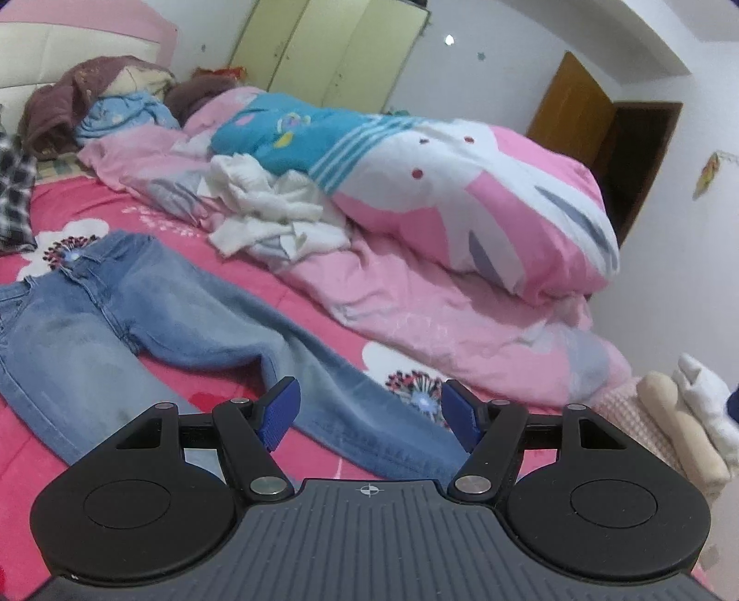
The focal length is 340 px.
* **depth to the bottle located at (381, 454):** Bottle not found.
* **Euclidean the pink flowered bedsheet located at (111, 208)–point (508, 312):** 87 centimeters.
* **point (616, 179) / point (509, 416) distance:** 262 centimeters.
